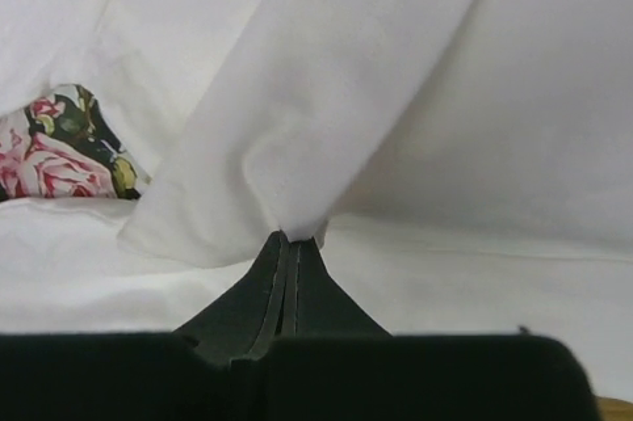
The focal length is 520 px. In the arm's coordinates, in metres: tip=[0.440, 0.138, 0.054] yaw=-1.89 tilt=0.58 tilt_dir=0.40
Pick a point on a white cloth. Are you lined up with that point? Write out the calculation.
White cloth: at (323, 121)
Where the gripper would land: (317, 213)
Offset right in the image ≈ 0.000 m
Offset up in the image ≈ 0.029 m
Image right, in the arm's axes = (cos(yaw), sin(yaw)) = (cos(-1.89), sin(-1.89)) = (-0.314, -0.949)
Image up, in the arm's axes = (-sin(yaw), cos(yaw)) = (0.949, -0.314)
Move = offset right × image right + offset up × image up = 0.000 × (-0.314, -0.949) + 0.029 × (0.949, -0.314) = (0.028, -0.009) m
New position = tip + move = (0.440, 0.138) + (0.028, -0.009) = (0.468, 0.129) m
Distance to move = √(0.028² + (-0.009)²) = 0.029 m
Lined up (within 0.02 m)? 0.029 ≥ 0.02, so no
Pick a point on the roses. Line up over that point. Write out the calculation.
Roses: at (16, 158)
Where the gripper would land: (317, 213)
Offset right in the image ≈ -0.148 m
Offset up in the image ≈ -0.007 m (measured parallel to the ground, though from here the point appears above the landing spot)
Image right, in the arm's axes = (cos(yaw), sin(yaw)) = (cos(-1.89), sin(-1.89)) = (-0.314, -0.949)
Image up, in the arm's axes = (-sin(yaw), cos(yaw)) = (0.949, -0.314)
Move = offset right × image right + offset up × image up = -0.148 × (-0.314, -0.949) + (-0.007) × (0.949, -0.314) = (0.040, 0.143) m
New position = tip + move = (0.440, 0.138) + (0.040, 0.143) = (0.480, 0.281) m
Distance to move = √(0.040² + 0.143²) = 0.148 m
Lined up before the move (within 0.02 m)? 0.148 ≥ 0.02, so no
